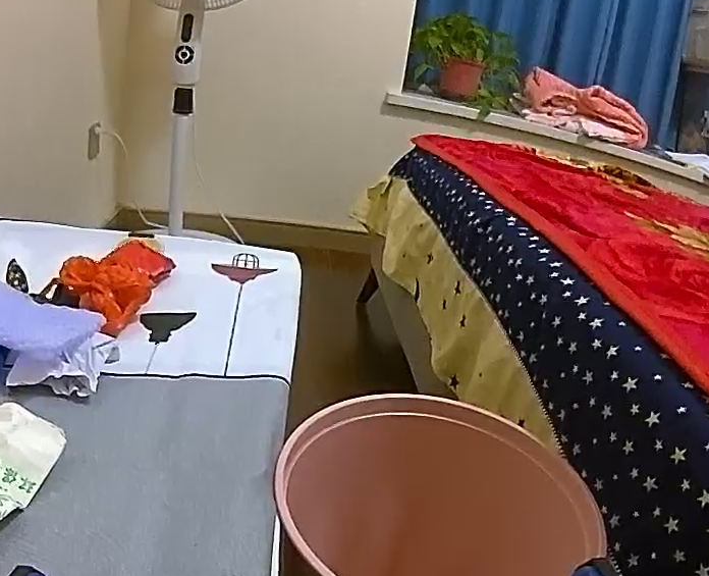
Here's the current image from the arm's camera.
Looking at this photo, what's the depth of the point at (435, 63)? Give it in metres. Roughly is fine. The point at (435, 63) sits about 1.97 metres away.
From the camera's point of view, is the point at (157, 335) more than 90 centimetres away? No
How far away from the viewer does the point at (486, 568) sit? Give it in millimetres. About 524 millimetres.
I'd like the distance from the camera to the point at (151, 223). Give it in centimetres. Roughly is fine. Close to 175 centimetres.
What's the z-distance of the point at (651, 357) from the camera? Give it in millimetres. The camera is 429 millimetres from the point at (651, 357).
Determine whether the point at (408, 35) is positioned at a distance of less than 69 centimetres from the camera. No
